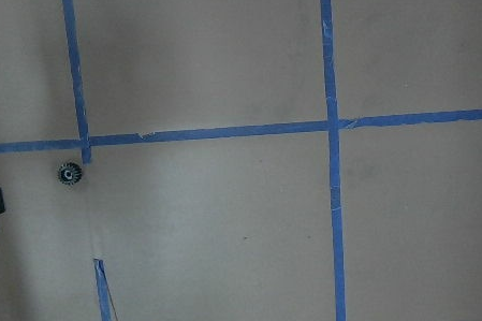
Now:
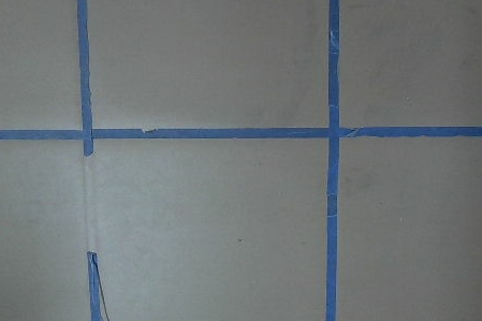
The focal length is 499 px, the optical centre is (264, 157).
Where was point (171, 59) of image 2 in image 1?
[163, 61]
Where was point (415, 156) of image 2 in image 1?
[417, 143]
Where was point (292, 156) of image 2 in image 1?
[292, 151]
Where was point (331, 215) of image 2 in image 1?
[334, 208]
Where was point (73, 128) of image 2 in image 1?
[70, 137]
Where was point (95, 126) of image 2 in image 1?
[91, 133]
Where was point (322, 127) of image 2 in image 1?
[321, 120]
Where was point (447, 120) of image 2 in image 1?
[447, 105]
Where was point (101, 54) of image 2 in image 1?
[92, 60]
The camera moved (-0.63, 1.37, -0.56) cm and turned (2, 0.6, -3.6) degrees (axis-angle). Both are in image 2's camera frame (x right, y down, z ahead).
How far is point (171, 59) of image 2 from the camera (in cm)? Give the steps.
Same point in image 1: (163, 61)
Lens distortion: small
Corrected for the turn = (163, 61) rotated by (-2, -0.6, 3.6) degrees = (164, 72)
Parallax in y = 72 − 59 = 13 px
Pixels from centre = 72 − 157 = -85 px
Depth = (focal length × move down − pixels from centre × move ahead) / parallax = (499 × 1.37 − (-85) × (-0.56)) / 13 = (683.63 − 47.6) / 13 = 636.03 / 13 = 48.9 cm
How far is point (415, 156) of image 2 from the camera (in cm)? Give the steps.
Same point in image 1: (417, 143)
Lens distortion: small
Corrected for the turn = (417, 143) rotated by (-2, -0.6, 3.6) degrees = (411, 170)
Parallax in y = 170 − 156 = 14 px
Pixels from centre = 170 − 157 = 13 px
Depth = (focal length × move down − pixels from centre × move ahead) / parallax = (499 × 1.37 − 13 × (-0.56)) / 14 = (683.63 − (-7.28)) / 14 = 690.91 / 14 = 49.4 cm
